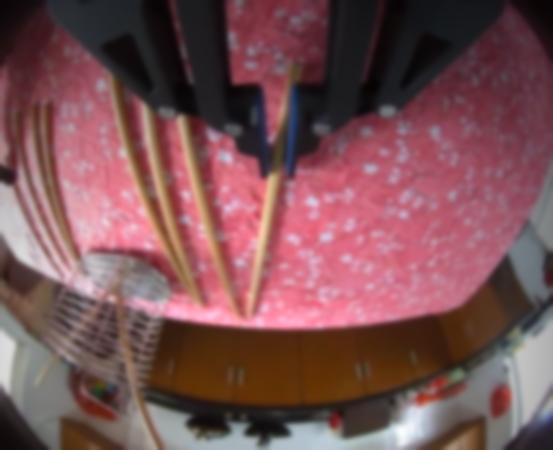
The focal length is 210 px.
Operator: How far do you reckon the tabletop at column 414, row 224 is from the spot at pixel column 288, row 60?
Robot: about 6.3 inches
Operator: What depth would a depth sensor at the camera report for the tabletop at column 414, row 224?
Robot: about 6.3 inches
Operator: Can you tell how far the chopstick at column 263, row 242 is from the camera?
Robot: about 6.6 inches
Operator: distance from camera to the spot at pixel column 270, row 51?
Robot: about 3.3 inches
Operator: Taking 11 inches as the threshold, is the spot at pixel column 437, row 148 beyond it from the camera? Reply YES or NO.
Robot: NO
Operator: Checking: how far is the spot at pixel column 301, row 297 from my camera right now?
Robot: about 8.9 inches
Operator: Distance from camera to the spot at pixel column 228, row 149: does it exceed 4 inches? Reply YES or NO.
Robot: YES
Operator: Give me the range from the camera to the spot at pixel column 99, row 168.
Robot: about 4.8 inches
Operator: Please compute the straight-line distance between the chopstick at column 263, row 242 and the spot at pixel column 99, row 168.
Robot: about 6.0 inches
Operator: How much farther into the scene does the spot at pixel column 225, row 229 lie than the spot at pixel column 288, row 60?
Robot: about 3.0 inches
